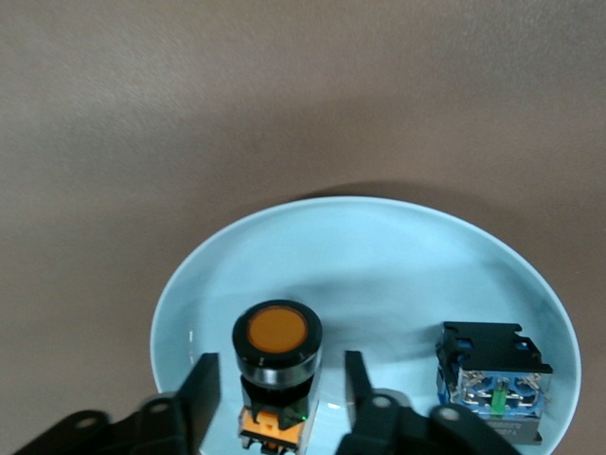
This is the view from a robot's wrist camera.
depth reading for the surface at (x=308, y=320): 0.144 m
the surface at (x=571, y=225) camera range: 0.141 m
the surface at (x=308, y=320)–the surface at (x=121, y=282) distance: 0.101 m
